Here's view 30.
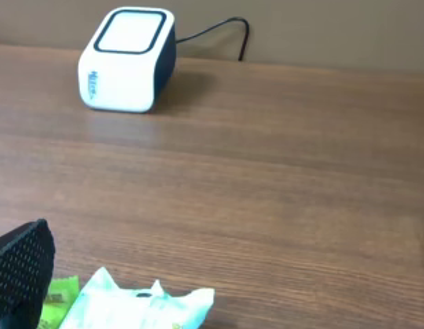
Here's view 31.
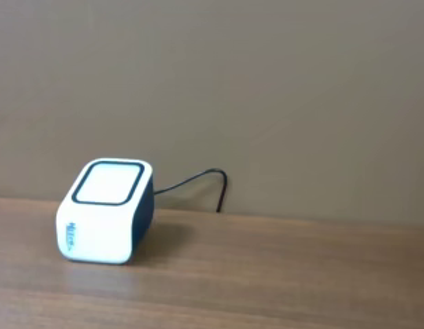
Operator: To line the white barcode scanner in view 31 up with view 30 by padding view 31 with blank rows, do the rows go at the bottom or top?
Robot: Bottom.
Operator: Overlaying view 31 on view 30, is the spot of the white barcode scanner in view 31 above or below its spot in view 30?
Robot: Below.
